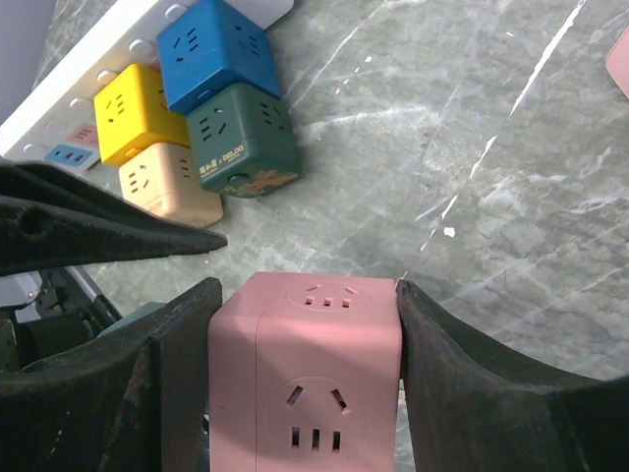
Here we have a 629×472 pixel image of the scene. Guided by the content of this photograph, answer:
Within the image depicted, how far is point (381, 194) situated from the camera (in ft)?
0.93

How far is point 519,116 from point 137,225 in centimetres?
20.9

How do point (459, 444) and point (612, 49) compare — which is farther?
point (612, 49)

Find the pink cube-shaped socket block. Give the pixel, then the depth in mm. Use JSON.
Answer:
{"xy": [306, 393], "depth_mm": 126}

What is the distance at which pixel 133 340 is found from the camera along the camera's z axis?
0.290ft

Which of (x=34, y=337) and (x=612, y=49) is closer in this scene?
(x=612, y=49)

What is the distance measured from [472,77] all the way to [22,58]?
1.758 ft

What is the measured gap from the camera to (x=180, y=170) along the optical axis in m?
0.32

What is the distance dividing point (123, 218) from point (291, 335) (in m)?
0.08

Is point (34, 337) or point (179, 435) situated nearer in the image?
point (179, 435)

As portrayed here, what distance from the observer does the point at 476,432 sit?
0.223 ft

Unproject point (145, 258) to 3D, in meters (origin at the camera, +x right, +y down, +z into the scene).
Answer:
(-0.059, 0.008, 0.151)

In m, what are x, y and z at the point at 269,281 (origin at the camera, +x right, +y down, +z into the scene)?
(-0.016, 0.016, 0.155)

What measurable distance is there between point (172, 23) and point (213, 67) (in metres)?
0.06

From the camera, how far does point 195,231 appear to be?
0.17 meters

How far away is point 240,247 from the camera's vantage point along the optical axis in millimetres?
351

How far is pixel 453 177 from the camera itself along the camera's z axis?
25.9 centimetres

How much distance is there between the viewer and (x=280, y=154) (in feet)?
0.94
